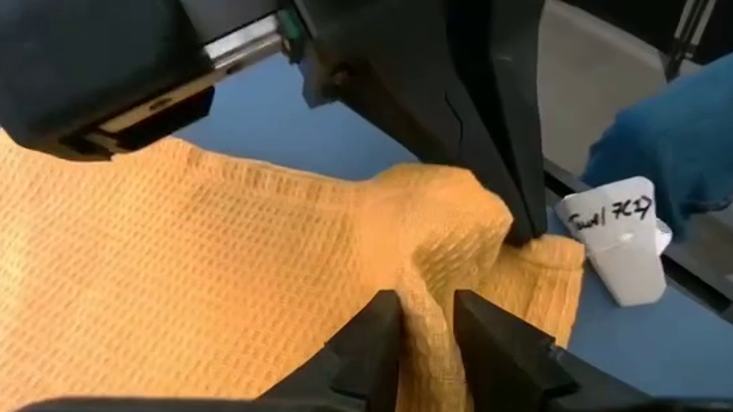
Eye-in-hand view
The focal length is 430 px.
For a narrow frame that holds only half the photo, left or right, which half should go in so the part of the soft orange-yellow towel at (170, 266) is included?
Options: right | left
left
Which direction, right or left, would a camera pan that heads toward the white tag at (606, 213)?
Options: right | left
right
